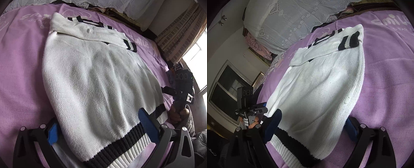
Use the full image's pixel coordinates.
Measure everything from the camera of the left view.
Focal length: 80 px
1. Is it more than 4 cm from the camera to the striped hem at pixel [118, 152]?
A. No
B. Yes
B
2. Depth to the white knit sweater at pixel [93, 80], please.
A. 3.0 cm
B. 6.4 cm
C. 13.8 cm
C
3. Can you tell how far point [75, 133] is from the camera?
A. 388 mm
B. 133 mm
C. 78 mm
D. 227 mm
C
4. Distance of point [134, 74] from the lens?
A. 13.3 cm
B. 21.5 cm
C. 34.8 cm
B
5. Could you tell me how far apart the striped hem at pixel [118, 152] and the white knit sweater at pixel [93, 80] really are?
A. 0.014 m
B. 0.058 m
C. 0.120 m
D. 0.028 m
C
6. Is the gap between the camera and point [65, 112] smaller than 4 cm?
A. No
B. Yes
A
